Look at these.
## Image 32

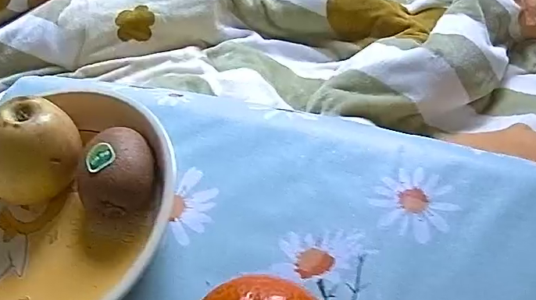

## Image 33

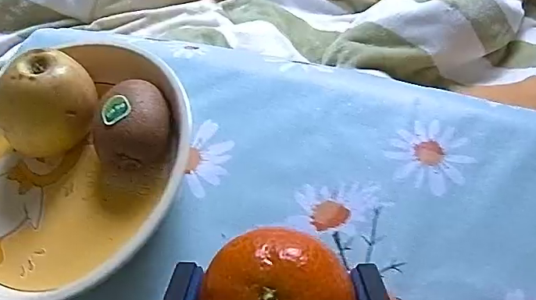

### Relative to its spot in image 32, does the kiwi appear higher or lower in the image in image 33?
Higher.

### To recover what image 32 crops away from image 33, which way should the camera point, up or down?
Down.

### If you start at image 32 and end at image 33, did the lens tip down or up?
Down.

